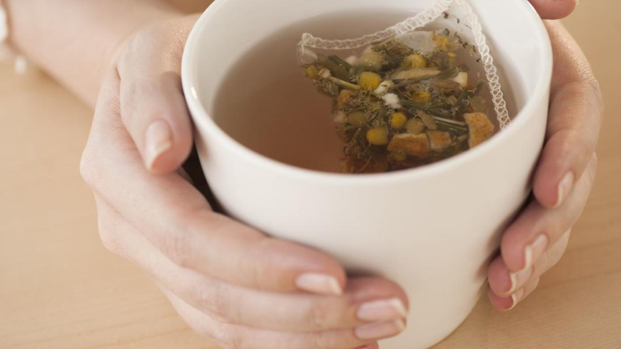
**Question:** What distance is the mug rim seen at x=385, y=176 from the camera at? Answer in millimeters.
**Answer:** 237 mm

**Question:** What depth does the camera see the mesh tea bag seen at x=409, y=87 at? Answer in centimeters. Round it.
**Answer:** 30 cm

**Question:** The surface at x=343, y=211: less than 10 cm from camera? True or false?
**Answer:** False

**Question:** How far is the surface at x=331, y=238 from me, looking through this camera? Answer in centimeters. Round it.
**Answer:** 25 cm

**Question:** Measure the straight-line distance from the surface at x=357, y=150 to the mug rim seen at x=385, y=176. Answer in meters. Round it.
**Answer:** 0.05 m

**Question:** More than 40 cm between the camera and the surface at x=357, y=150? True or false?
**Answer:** False

